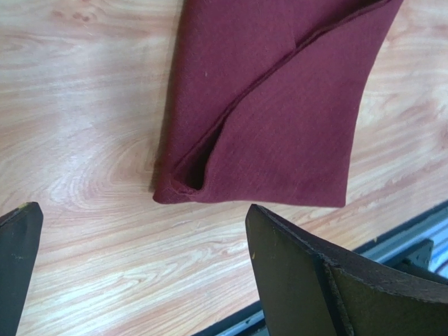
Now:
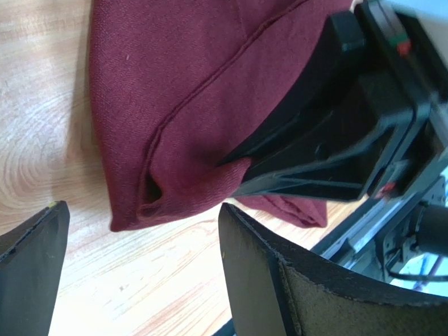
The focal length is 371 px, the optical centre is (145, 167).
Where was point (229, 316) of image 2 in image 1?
[216, 320]
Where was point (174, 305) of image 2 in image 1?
[176, 302]
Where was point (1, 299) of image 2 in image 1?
on the gripper
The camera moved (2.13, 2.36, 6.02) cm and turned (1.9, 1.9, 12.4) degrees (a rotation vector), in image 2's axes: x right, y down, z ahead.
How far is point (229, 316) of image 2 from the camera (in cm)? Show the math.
Match in image 1: (216, 320)
Lens distortion: small
Without the rotation = (216, 320) rotated by (-1.9, -1.9, -12.4) degrees = (237, 316)
Shift in x = 237 - 229 = 8 px, too small to triangulate
Estimated depth ≈ 28.7 cm
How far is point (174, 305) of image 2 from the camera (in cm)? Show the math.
Match in image 1: (176, 302)
Lens distortion: small
Without the rotation = (176, 302) rotated by (-1.9, -1.9, -12.4) degrees = (194, 307)
Shift in x = 194 - 174 = 20 px
Pixels from centre = 194 - 145 = 49 px
Depth = (focal length × move right - pixels from centre × move ahead) / shift = (371 × 2.13 - 49 × 6.02) / 20 = (790.23 - 294.98) / 20 = 495.25 / 20 = 24.8 cm
